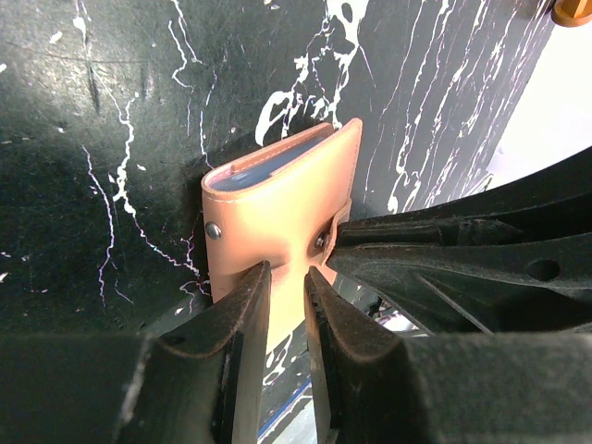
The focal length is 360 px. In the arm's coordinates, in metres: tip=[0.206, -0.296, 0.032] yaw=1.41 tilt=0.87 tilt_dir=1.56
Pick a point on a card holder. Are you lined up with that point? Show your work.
Card holder: pixel (276, 203)
Where the gripper would land, going straight down: (280, 267)
Gap right in the image ≈ -0.002 m
Gap up in the image ≈ 0.036 m
Image right, in the arm's axes = (cos(yaw), sin(yaw)) = (cos(1.41), sin(1.41)) = (0.160, 0.987)
Image up, in the arm's axes = (-sin(yaw), cos(yaw)) = (-0.987, 0.160)
Move = gap right * image right + gap up * image up = -0.002 * (0.160, 0.987) + 0.036 * (-0.987, 0.160) = (-0.036, 0.004) m
Goal = tip + move = (0.206, -0.296) + (-0.036, 0.004) = (0.170, -0.292) m
Length of the move = sqrt((-0.036)^2 + 0.004^2) = 0.036 m
Lined up (within 0.02 m)? 0.036 >= 0.02, so no
